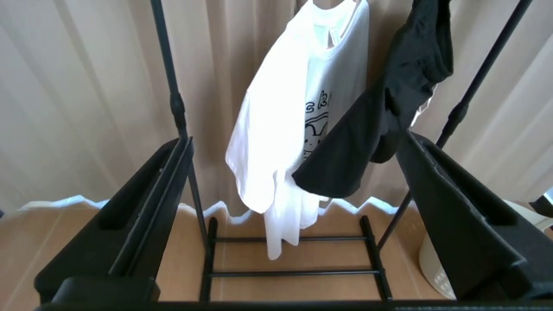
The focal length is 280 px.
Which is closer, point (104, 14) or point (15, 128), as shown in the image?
point (104, 14)

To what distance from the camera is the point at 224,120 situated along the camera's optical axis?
104.3 centimetres

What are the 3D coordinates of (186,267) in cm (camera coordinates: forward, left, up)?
(123.7, 40.6, -50.8)

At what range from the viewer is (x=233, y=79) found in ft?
2.975

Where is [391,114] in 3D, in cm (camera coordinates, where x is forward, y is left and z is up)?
(58.2, -23.8, 8.2)

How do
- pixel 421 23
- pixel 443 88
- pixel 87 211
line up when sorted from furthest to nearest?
pixel 87 211, pixel 443 88, pixel 421 23

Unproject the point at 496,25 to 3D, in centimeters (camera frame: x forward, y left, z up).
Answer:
(82.6, -64.7, 37.9)

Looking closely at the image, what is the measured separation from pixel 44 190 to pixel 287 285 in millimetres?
1244

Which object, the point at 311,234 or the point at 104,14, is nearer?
the point at 104,14

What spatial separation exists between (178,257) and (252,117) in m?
1.031

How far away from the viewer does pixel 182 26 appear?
78.3cm

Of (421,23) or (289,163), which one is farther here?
(289,163)

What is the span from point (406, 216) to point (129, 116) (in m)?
1.382

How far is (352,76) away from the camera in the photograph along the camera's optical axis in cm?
71.4

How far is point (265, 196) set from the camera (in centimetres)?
60.9

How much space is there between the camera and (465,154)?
121.2cm

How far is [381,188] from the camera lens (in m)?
1.401

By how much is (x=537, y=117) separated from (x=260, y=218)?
48.95 inches

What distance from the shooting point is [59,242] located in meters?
1.294

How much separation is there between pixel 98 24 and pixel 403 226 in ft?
4.942

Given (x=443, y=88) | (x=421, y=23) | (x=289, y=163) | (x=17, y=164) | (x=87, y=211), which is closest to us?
(x=421, y=23)

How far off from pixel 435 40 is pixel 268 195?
0.453 meters

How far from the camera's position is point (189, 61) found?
0.865 meters
